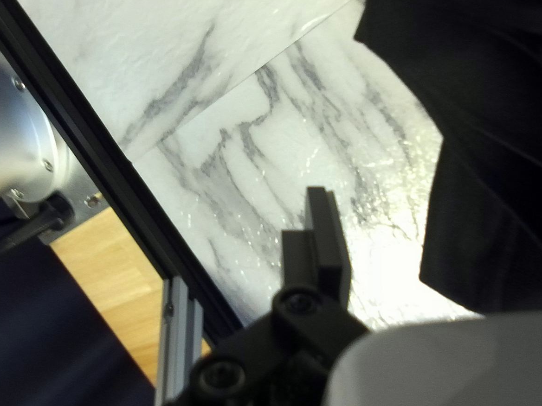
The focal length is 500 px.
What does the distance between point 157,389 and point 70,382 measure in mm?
383

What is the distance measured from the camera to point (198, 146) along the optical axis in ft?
0.89

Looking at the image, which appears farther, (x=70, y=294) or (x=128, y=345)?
(x=70, y=294)

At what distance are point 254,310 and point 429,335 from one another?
244mm

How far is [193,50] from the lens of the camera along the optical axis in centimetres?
24.3

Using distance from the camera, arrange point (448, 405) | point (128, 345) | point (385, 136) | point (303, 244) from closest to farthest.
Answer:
point (448, 405) → point (303, 244) → point (385, 136) → point (128, 345)

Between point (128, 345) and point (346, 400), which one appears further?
point (128, 345)

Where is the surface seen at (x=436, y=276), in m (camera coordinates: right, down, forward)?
(0.075, 0.034, 0.229)

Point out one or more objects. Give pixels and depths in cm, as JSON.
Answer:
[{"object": "black frame rail", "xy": [85, 125], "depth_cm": 30.0}, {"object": "shirt", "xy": [502, 171], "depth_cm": 19.2}]

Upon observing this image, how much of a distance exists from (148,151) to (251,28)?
0.10 meters

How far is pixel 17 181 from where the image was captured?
348 millimetres

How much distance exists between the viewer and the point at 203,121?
26.1cm

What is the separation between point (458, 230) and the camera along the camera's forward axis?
0.700 feet

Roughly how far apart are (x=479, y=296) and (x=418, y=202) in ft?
0.16

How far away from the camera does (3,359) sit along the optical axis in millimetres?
575

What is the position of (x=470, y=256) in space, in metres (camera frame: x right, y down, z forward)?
(0.085, 0.023, 0.215)

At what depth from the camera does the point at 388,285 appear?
0.25 m

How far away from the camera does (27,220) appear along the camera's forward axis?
358 mm
